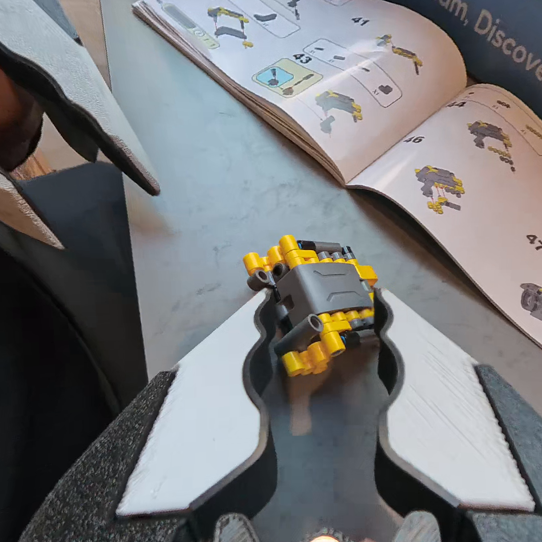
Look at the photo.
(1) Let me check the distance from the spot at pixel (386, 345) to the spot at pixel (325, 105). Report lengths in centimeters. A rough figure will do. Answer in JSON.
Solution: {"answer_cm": 16}
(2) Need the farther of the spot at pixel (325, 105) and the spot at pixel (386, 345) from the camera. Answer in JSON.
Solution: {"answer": "spot at pixel (325, 105)"}
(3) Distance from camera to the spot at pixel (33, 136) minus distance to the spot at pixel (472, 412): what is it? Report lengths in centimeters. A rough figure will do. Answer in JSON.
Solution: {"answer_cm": 17}
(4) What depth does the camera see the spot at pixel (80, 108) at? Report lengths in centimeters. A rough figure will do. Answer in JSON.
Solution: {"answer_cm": 17}
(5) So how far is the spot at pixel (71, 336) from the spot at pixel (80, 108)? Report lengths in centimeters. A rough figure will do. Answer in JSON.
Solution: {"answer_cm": 13}
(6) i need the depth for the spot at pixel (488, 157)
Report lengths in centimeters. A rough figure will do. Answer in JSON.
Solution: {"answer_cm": 20}
